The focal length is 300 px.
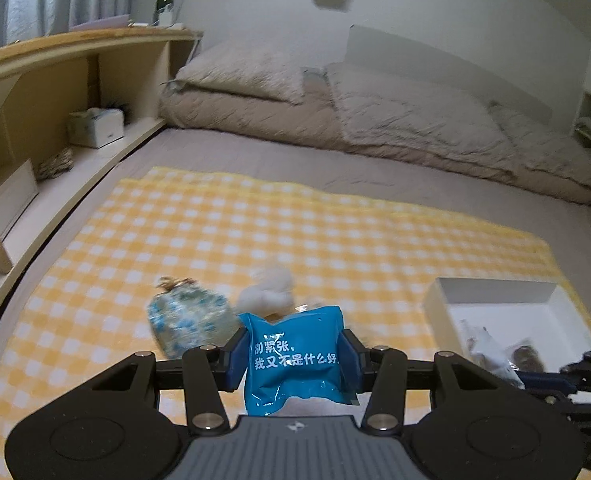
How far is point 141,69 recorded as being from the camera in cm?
69.1

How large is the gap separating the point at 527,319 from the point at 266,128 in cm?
76.2

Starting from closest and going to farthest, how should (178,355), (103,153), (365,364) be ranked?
(365,364), (178,355), (103,153)

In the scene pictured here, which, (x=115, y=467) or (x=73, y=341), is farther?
(x=73, y=341)

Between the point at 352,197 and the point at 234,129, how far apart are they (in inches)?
16.35

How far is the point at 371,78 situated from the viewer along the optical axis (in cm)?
89.7

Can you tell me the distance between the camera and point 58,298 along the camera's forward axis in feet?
0.884

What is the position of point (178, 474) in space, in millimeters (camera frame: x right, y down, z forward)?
(-22, 43, 39)

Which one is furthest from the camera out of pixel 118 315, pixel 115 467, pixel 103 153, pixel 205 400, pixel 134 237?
pixel 103 153

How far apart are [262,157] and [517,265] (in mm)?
633

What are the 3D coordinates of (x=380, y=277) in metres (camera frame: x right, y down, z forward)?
(0.126, 0.055, 0.423)

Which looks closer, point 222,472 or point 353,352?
point 222,472

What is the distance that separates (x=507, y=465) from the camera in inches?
1.33

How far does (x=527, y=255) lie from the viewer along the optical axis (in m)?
0.535

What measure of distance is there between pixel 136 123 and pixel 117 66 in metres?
0.220

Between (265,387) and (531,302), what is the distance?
0.527 metres

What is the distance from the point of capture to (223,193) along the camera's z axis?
1.725 feet

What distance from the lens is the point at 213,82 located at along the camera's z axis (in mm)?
743

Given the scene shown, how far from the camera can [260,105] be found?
79.1 cm

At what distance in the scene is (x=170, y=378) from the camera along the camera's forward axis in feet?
0.280

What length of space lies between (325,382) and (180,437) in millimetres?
91

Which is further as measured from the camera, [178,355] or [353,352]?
[178,355]

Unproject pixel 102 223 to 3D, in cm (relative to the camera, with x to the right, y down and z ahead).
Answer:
(-30.5, -3.3, 39.7)
